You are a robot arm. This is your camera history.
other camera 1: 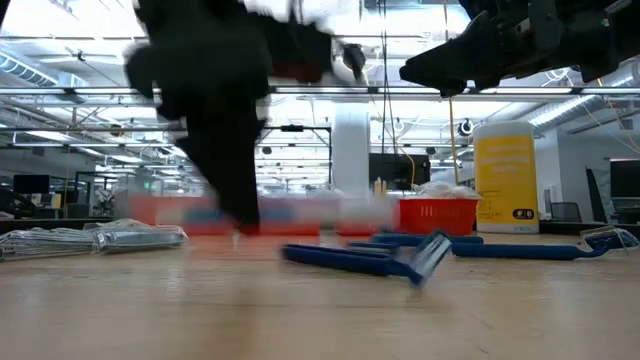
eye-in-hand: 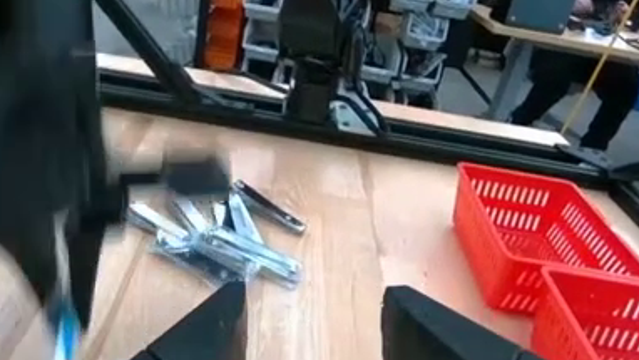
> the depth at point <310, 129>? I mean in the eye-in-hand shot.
Maybe 62.7 centimeters.
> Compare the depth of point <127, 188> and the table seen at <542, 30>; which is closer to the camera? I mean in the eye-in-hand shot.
Point <127, 188>, I think.
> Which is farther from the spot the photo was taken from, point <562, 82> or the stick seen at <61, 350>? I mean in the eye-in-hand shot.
That would be point <562, 82>.
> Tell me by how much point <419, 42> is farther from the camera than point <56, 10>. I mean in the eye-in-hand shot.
Estimated 197.2 centimeters.
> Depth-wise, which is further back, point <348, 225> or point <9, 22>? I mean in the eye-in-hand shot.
Point <348, 225> sits farther back.
